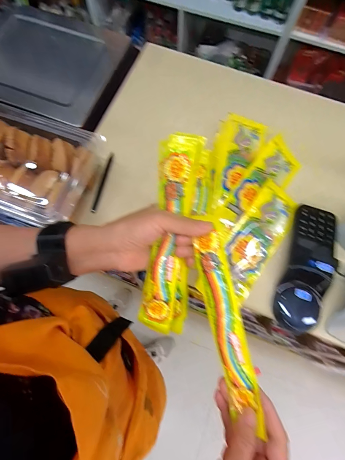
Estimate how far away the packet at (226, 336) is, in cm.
27.4
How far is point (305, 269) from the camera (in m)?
0.418
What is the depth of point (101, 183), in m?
0.496
